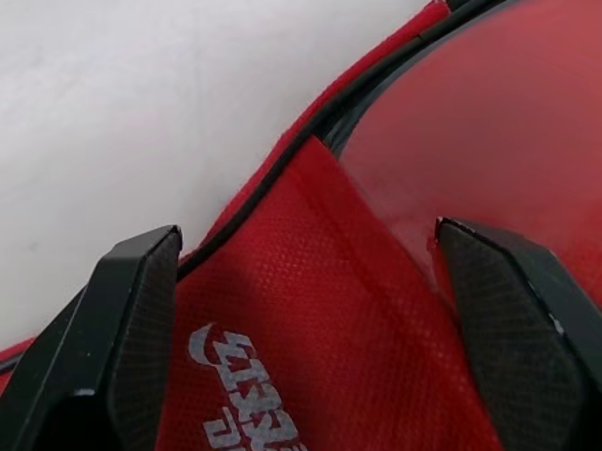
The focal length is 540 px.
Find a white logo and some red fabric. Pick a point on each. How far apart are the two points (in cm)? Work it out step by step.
White logo: pixel (253, 440), depth ≈ 9.1 cm
Red fabric: pixel (357, 344), depth ≈ 9.5 cm
Offset in the image plane ≈ 2.4 cm
Depth offset = 9.5 - 9.1 = 0.4 cm
Total distance = sqrt(offset in the image plane^2 + depth offset^2) = sqrt(2.4^2 + 0.4^2) = 2.4 cm
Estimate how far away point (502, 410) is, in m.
0.077
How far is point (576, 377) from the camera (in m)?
0.061
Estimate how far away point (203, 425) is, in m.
0.093
